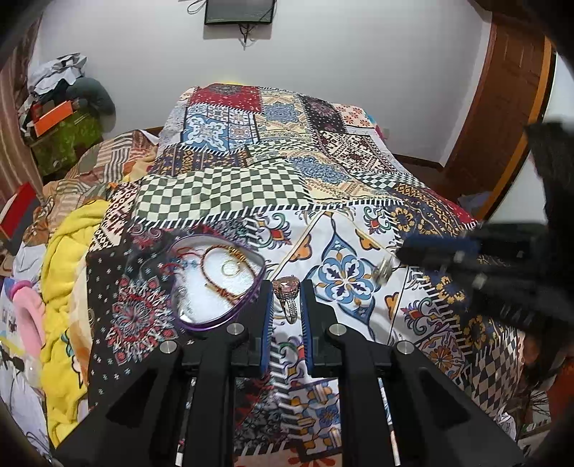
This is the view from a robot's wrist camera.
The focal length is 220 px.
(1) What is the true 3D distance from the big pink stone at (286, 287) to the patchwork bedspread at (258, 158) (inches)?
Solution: 14.6 inches or so.
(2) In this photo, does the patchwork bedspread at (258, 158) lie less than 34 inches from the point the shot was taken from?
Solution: yes
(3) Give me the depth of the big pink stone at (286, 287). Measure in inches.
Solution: Estimated at 4.9 inches.
